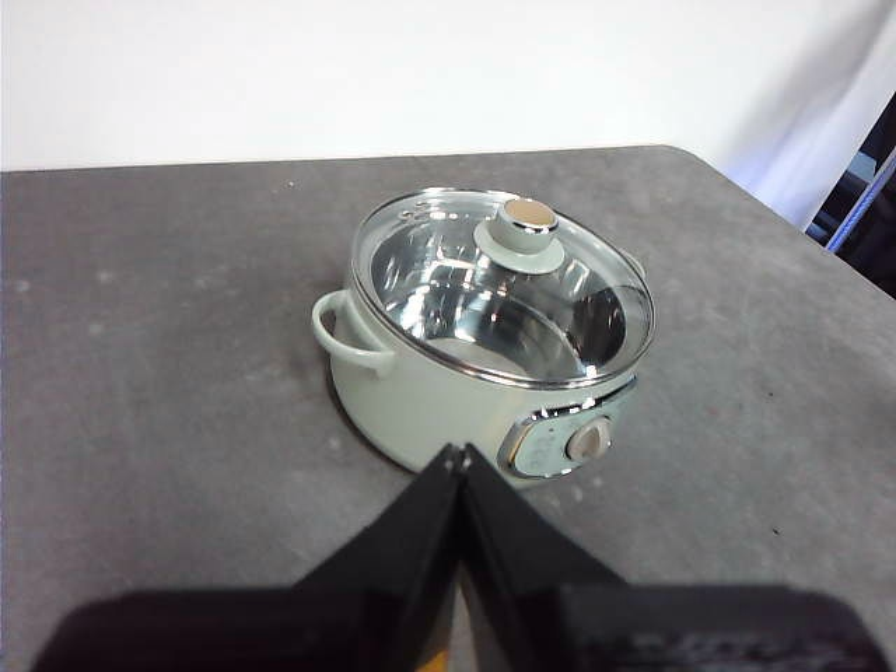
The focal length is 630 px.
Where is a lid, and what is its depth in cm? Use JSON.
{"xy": [452, 290], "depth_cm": 57.1}
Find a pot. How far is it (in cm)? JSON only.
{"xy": [493, 328], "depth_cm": 59.2}
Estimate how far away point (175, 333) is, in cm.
55.0
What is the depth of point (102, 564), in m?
0.40
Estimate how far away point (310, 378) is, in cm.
54.8
